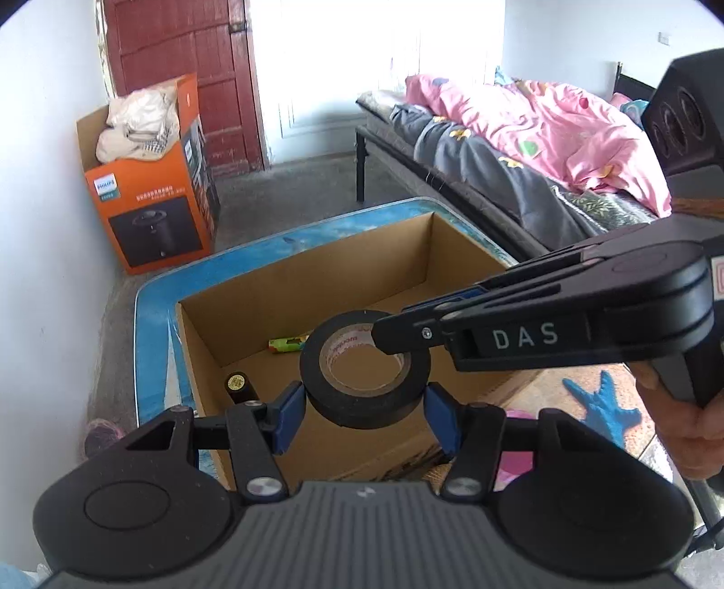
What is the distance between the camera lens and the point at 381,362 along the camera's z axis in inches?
14.93

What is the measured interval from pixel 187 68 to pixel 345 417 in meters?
2.06

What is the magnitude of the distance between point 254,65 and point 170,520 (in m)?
2.07

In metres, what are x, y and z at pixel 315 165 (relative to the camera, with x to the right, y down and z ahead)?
(-0.300, -0.898, 1.957)

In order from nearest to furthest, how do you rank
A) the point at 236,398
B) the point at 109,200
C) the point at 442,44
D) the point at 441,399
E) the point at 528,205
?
the point at 441,399 → the point at 236,398 → the point at 528,205 → the point at 109,200 → the point at 442,44

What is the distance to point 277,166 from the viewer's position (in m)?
1.97

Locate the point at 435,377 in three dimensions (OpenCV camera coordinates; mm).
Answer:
(81, 76, 369)

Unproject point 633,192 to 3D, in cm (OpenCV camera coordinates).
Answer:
(55.8, -24.2, 50.0)

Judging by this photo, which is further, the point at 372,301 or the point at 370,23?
the point at 370,23

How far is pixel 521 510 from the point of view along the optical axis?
5.1 centimetres

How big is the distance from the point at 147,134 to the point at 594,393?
142.8 centimetres

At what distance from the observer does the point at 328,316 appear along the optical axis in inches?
16.47

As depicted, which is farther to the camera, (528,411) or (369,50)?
(369,50)

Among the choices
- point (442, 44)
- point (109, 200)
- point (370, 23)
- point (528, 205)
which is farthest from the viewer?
point (442, 44)

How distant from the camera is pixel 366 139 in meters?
1.36

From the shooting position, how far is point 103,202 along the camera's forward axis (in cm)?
98.3

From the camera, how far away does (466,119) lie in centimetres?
81.8

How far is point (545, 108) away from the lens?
3.156ft

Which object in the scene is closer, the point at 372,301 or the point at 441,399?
the point at 441,399

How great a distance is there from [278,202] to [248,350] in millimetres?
1424

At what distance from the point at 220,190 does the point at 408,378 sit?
6.546 feet

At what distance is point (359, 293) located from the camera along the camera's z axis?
423 millimetres

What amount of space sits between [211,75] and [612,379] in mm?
2111
